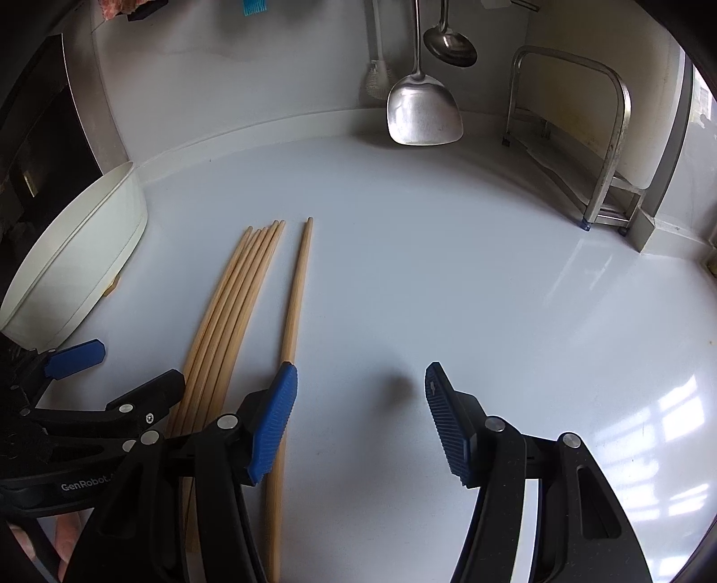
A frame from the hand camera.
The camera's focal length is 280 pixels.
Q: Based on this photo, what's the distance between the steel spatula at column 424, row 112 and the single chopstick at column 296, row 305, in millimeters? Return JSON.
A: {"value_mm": 271}
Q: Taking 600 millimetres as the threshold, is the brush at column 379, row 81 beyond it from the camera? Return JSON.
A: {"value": false}
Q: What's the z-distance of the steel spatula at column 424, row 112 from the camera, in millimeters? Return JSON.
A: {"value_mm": 263}
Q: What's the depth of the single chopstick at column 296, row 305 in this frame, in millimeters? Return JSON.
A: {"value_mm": 164}
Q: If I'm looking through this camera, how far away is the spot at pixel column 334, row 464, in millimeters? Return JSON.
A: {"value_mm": 108}
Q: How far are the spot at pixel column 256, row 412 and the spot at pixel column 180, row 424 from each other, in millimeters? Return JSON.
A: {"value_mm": 76}
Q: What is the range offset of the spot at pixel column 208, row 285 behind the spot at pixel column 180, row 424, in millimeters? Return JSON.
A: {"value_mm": 68}
